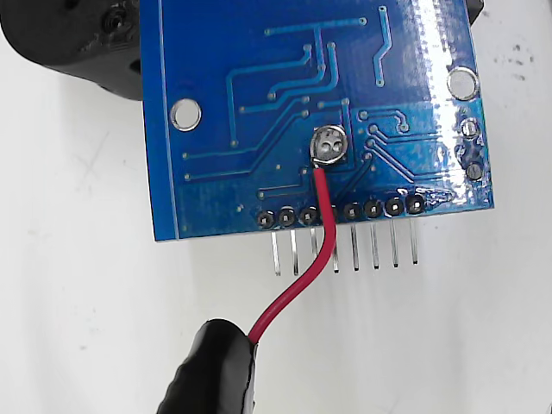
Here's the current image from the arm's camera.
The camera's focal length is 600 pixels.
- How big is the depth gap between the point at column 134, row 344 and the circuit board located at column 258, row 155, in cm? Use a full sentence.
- The depth of the point at column 134, row 344 exceeds that of the circuit board located at column 258, row 155 by 9.0 cm.
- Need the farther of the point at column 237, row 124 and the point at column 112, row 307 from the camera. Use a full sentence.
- Of the two, the point at column 237, row 124 and the point at column 112, row 307, the farther is the point at column 112, row 307.
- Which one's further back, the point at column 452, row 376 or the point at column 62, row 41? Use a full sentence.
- Comparing the point at column 62, row 41 and the point at column 452, row 376, the more distant object is the point at column 452, row 376.
